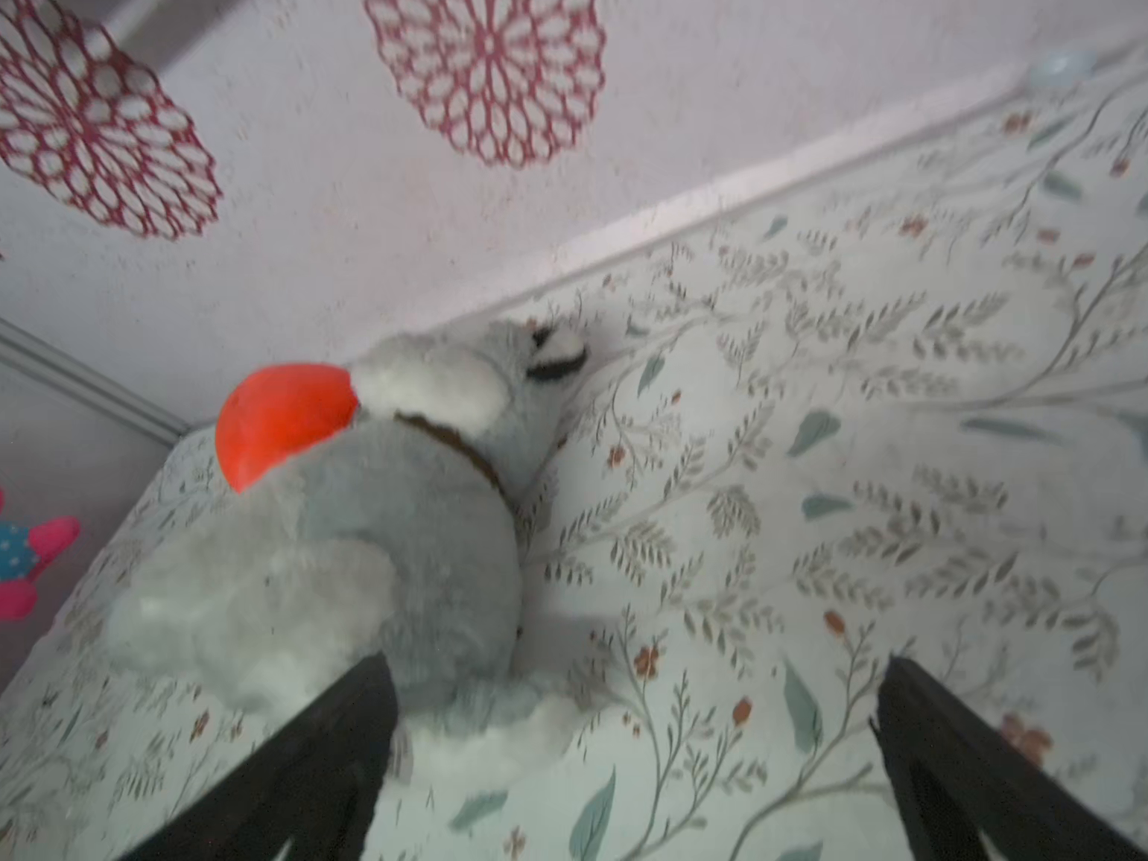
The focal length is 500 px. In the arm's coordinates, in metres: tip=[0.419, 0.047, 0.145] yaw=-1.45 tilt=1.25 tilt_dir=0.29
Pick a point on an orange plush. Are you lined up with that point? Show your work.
Orange plush: at (293, 403)
Going straight down, the gripper lands at: (801, 791)
Gap right in the picture ≈ -0.320 m
Gap up in the picture ≈ 0.233 m
Picture right, in the arm's axes = (cos(yaw), sin(yaw)) = (cos(-1.45), sin(-1.45)) = (0.121, -0.993)
Picture up, in the arm's axes = (-sin(yaw), cos(yaw)) = (0.993, 0.121)
Move = gap right · picture right + gap up · picture up = -0.320 · (0.121, -0.993) + 0.233 · (0.993, 0.121) = (0.193, 0.346) m
Goal = tip + move = (0.419, 0.047) + (0.193, 0.346) = (0.612, 0.393) m
Distance to move = √(0.193² + 0.346²) = 0.396 m
Lined up (within 0.02 m)? 0.396 ≥ 0.02, so no
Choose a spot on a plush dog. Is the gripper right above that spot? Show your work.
Plush dog: at (363, 555)
Going straight down, the gripper lands at: (801, 791)
Gap right in the picture ≈ -0.137 m
Gap up in the picture ≈ 0.067 m
Picture right, in the arm's axes = (cos(yaw), sin(yaw)) = (cos(-1.45), sin(-1.45)) = (0.121, -0.993)
Picture up, in the arm's axes = (-sin(yaw), cos(yaw)) = (0.993, 0.121)
Move = gap right · picture right + gap up · picture up = -0.137 · (0.121, -0.993) + 0.067 · (0.993, 0.121) = (0.050, 0.144) m
Goal = tip + move = (0.419, 0.047) + (0.050, 0.144) = (0.469, 0.191) m
Distance to move = √(0.050² + 0.144²) = 0.152 m
Lined up (within 0.02 m)? 0.152 ≥ 0.02, so no
